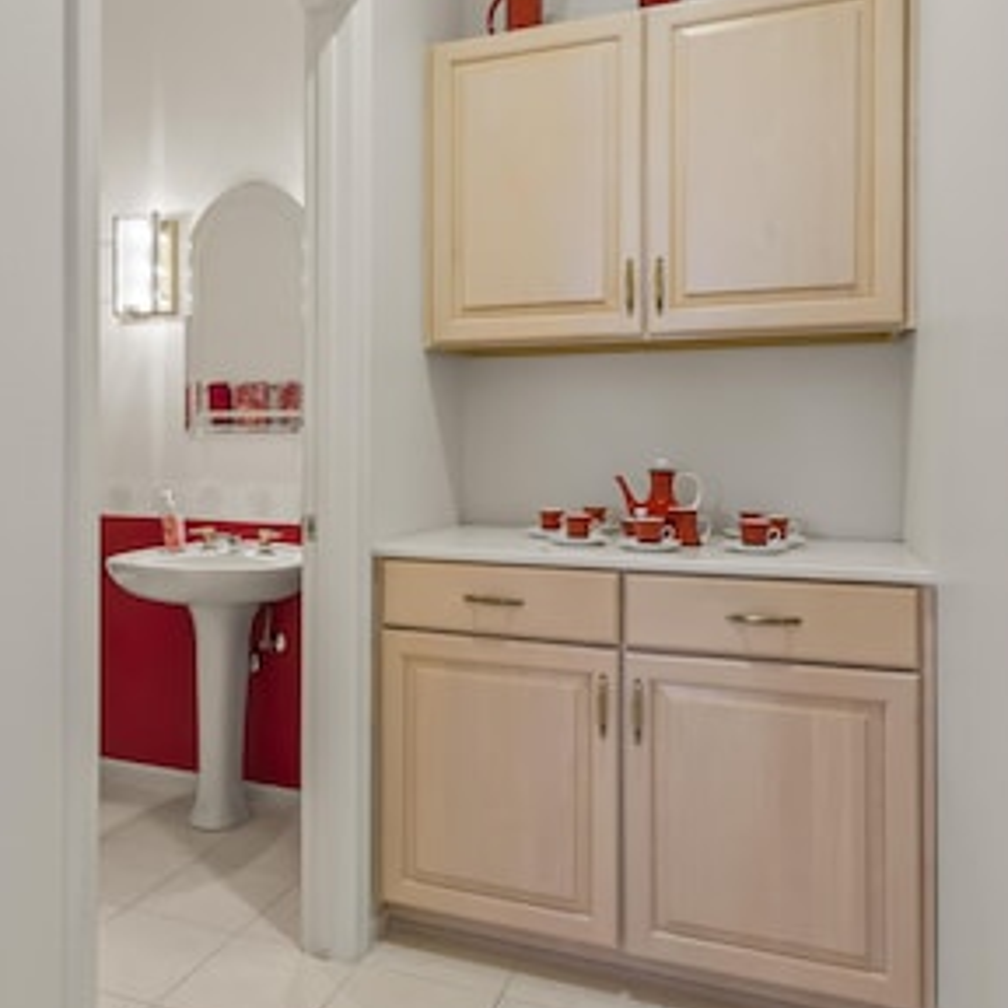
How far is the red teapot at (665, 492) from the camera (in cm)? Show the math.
Edges: (618, 495), (703, 484)
Real size ≈ 20.7 cm
Apparent size = √((703 − 618)² + (495 − 484)²) = 86 px
Focal length ≈ 970 px
Distance from the camera = focal length × real size / apparent size = 970 × 20.7 / 86 = 233.5 cm
